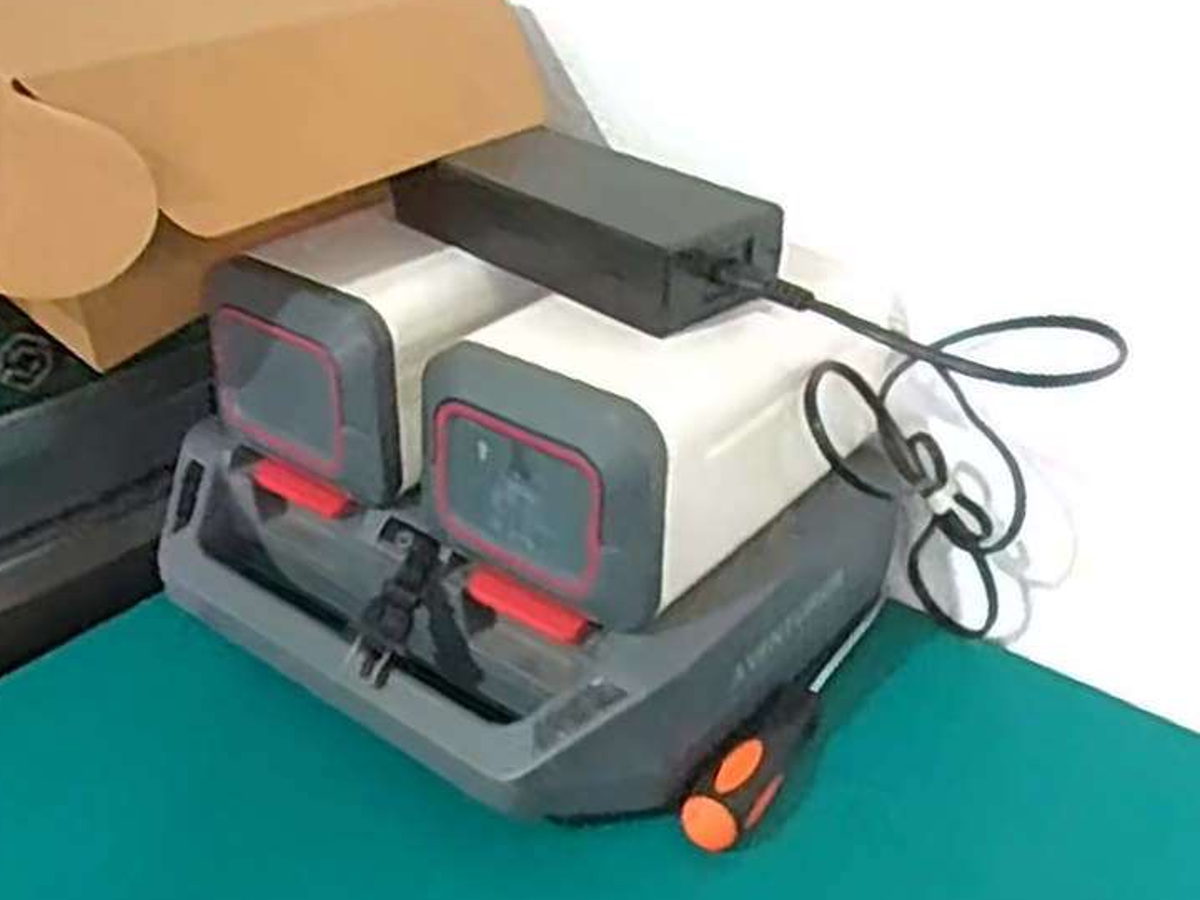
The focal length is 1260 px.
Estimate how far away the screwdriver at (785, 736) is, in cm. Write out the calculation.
Opposite edges: (883, 600), (682, 835)
Actual size across the view ≈ 13.0 cm
Size in the image = sqrt((883 - 682)^2 + (835 - 600)^2) = 309 px
Depth = focal length * actual size / size in the image = 1260 * 13.0 / 309 = 53.0 cm
